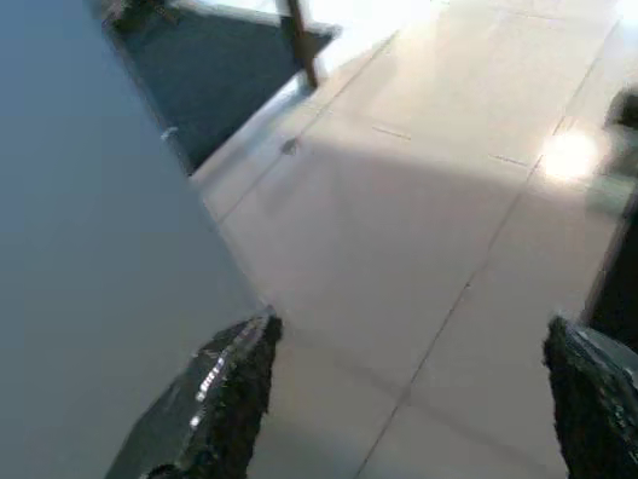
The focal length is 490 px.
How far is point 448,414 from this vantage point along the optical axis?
798 mm

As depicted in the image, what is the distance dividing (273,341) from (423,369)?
78.6 centimetres

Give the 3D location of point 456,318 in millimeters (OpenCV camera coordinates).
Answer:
(249, 144, 884)

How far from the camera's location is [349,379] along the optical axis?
859mm

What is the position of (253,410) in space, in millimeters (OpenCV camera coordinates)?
(-13, 34, 98)

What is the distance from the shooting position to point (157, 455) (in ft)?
0.232

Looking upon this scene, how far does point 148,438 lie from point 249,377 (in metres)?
0.025

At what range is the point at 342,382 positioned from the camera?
857 mm

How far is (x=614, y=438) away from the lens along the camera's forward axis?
75 mm

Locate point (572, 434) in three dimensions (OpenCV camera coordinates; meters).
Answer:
(0.048, 0.037, 0.091)

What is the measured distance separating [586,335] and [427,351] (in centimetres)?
79.3

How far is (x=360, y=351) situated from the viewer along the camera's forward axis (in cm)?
88.1

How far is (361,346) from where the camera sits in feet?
2.904

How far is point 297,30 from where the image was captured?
48.51 inches

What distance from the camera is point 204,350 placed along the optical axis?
3.68 inches
